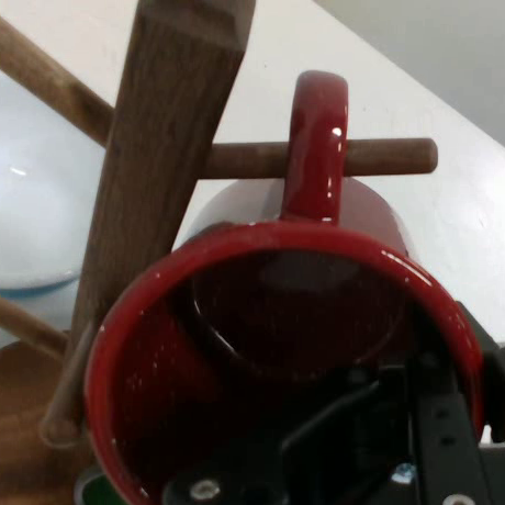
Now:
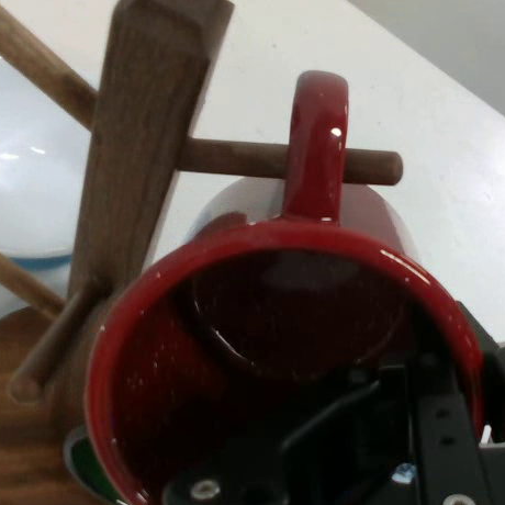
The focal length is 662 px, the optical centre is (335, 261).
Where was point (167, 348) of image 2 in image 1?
moved
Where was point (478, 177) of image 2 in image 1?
[471, 202]
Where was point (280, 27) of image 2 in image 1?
[271, 49]
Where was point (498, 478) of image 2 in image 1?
on the gripper
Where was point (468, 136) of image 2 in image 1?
[460, 161]
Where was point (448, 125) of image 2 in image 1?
[440, 149]
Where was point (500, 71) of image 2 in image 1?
[489, 95]
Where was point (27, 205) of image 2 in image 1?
[6, 229]
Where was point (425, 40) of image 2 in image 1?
[414, 63]
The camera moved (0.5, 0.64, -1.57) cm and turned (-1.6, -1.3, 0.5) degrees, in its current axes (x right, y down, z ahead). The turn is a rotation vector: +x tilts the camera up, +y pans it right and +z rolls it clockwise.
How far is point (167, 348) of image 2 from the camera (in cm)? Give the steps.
Same point in image 1: it moved, so can't triangulate
Estimated depth ≈ 19.6 cm
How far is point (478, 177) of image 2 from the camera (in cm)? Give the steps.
Same point in image 1: (471, 202)
Lens distortion: small
Without the rotation = (471, 202) rotated by (1.6, 1.3, -0.5) degrees = (487, 182)
Shift in x = 487 − 478 = 9 px, too small to triangulate
Estimated depth ≈ 63.4 cm
